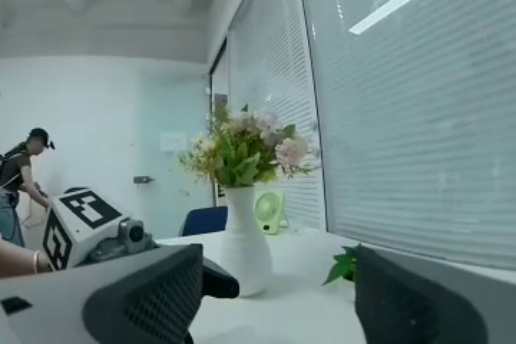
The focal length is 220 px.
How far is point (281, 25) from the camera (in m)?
1.002
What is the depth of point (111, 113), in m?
2.038
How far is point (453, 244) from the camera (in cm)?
35.1
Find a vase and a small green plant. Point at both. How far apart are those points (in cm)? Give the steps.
Vase: pixel (247, 255), depth: about 34.8 cm
Small green plant: pixel (343, 270), depth: about 29.7 cm
Gap across the image: about 15.2 cm
Depth gap = 34.8 - 29.7 = 5.1 cm
Straight-line distance = sqrt(gap across the image^2 + depth gap^2) = sqrt(15.2^2 + 5.1^2) = 16.0 cm
